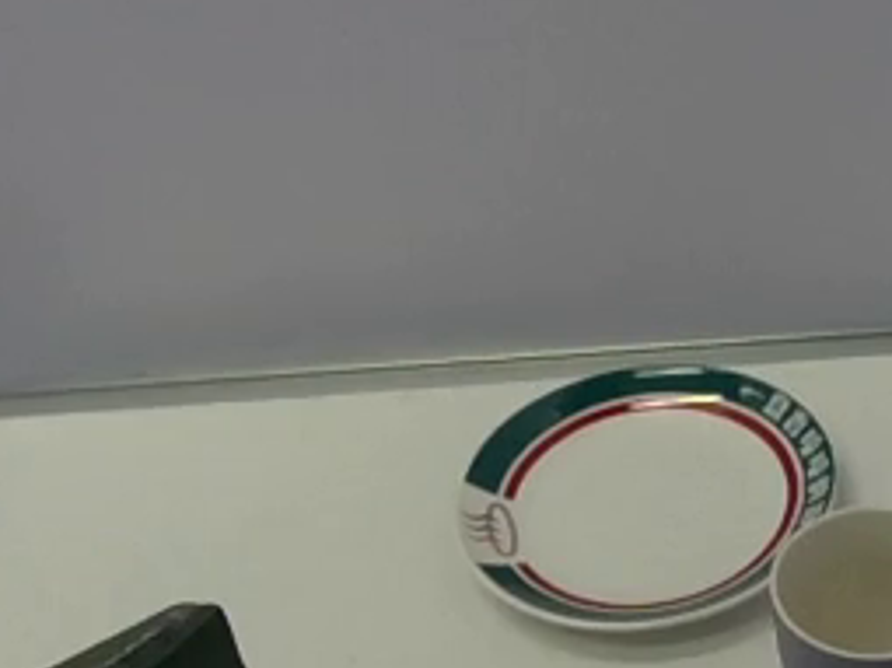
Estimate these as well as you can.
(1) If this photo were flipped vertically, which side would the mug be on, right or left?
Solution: right
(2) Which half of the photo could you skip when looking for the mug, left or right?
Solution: left
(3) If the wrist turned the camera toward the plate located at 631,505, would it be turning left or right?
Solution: right
